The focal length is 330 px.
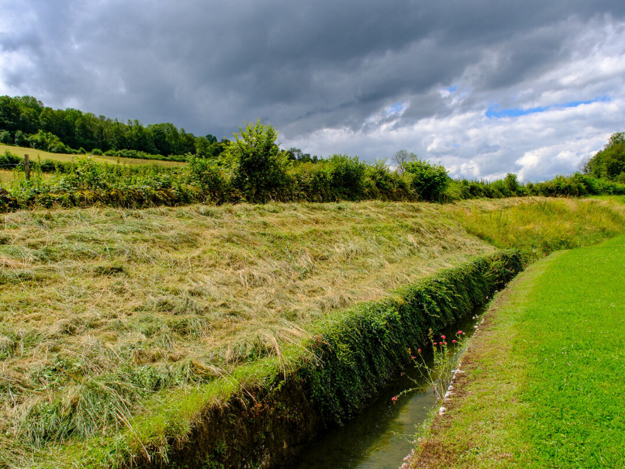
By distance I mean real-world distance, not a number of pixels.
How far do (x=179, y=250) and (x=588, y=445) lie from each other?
629 cm

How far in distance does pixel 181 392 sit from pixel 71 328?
1759mm

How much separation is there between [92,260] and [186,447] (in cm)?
382

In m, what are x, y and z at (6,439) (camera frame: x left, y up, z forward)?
(2.29, -1.53, 2.45)

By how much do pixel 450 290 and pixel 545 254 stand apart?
32.2 feet

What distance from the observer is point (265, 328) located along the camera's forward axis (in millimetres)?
4632

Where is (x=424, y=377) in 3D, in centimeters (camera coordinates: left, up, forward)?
(-172, -219, 510)

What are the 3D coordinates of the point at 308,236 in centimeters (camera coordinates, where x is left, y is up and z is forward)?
(10, -6, 887)

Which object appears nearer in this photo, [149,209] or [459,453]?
[459,453]

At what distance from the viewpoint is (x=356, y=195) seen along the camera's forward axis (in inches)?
623

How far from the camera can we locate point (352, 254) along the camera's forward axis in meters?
8.81

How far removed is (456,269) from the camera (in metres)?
8.75

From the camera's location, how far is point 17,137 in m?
30.5

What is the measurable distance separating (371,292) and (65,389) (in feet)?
15.8

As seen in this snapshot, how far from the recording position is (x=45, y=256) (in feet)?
16.7

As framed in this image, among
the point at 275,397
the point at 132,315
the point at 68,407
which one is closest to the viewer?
the point at 68,407

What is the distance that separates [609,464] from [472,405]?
4.09ft

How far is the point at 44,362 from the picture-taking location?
10.7 feet

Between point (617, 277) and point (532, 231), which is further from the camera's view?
point (532, 231)

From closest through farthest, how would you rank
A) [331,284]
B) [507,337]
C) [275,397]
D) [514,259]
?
1. [275,397]
2. [507,337]
3. [331,284]
4. [514,259]

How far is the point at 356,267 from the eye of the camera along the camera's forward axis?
8.25 metres

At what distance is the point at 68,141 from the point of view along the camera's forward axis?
36.6 meters

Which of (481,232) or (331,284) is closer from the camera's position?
(331,284)
